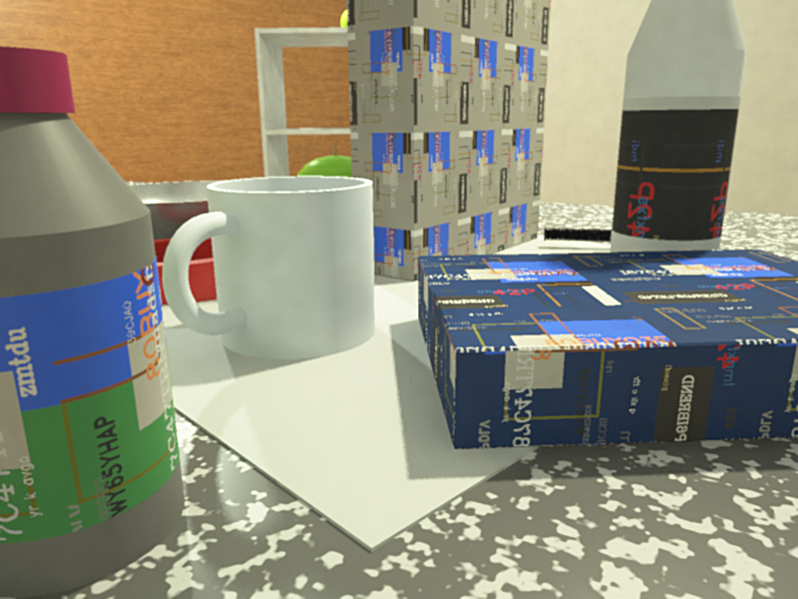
- If I'm looking through this camera, how far away is the box at (611, 346)? Answer in a sentence.
- The camera depth at the box at (611, 346) is 0.197 meters.
- Distance of the mug at (281, 266) from the lens? Answer in a sentence.
- The camera sees the mug at (281, 266) at a depth of 0.271 meters.
- I'd like the distance from the camera to the point at (315, 9). Answer in a sentence.
- The camera sees the point at (315, 9) at a depth of 4.071 meters.
- Which is nearer to us in this shot, the point at (105, 359) or the point at (498, 478)? Answer in a sentence.
- Between the point at (105, 359) and the point at (498, 478), the one that comes first in depth is the point at (105, 359).
- From where the camera sits, does the point at (481, 120) lie nearer than the point at (362, 284)? Return a boolean.
- false
- What's the camera depth reading for the point at (665, 79)? Answer in a sentence.
- The z-distance from the camera to the point at (665, 79) is 0.321 meters.
- What is the depth value of the point at (341, 426)? Answer in a sentence.
- From the viewpoint of this photo, the point at (341, 426) is 0.221 meters away.
- dist the mug at (281, 266) to the box at (611, 346)? Answer in a sentence.
- In the real scene, the mug at (281, 266) and the box at (611, 346) are separated by 0.143 meters, point to point.
